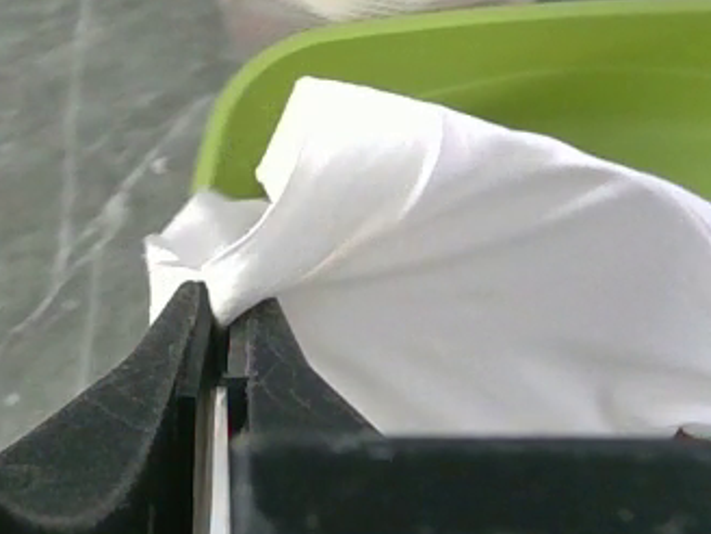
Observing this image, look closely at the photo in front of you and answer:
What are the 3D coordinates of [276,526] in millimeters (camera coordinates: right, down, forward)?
(-3, 9, 33)

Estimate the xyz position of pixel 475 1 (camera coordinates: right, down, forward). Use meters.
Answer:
(0.055, -0.124, 0.438)

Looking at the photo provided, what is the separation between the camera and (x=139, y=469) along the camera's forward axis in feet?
0.251

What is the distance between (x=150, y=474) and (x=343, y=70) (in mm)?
378

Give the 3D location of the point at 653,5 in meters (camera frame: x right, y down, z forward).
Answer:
(0.131, -0.116, 0.422)

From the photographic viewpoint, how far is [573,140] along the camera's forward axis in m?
0.478

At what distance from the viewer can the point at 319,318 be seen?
0.471 ft

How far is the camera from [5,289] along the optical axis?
18.78 inches

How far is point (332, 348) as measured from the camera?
0.476 ft

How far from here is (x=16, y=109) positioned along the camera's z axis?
513 mm

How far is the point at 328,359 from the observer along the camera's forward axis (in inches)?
5.70

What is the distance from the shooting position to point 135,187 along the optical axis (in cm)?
49.3

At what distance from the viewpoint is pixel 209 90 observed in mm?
510
